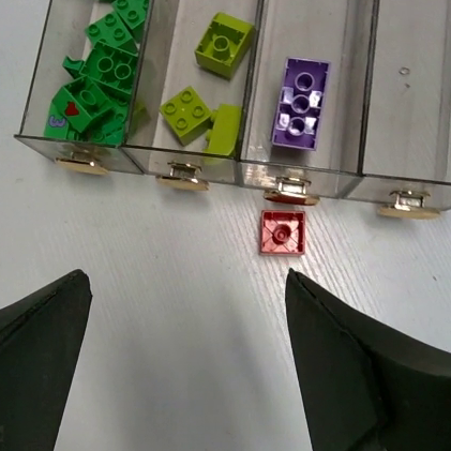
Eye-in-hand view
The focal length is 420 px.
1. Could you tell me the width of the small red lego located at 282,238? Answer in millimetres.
32
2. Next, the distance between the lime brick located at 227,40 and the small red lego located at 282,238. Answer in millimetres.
163
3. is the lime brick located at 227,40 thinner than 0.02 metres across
no
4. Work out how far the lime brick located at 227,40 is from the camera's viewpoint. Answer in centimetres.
33.1
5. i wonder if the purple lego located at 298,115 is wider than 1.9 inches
no
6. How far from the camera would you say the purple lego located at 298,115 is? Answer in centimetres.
30.2
